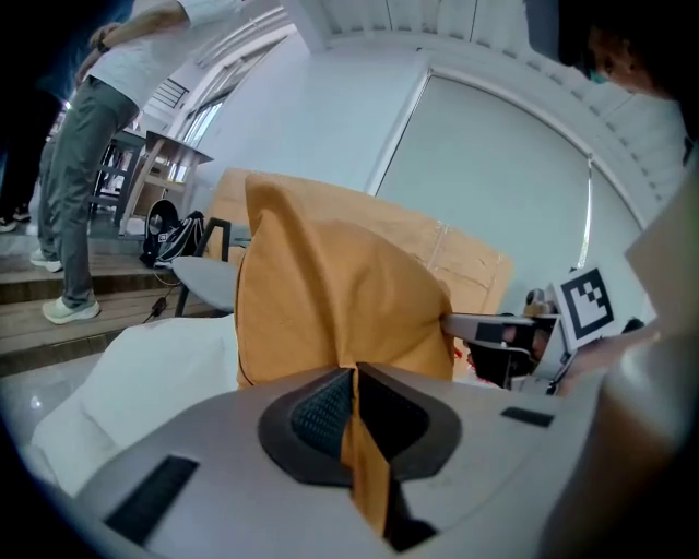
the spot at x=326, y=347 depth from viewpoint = 4.0 inches
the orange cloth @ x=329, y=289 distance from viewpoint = 4.0 inches
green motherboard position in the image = No green motherboard in view
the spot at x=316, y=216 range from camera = 33.2 inches
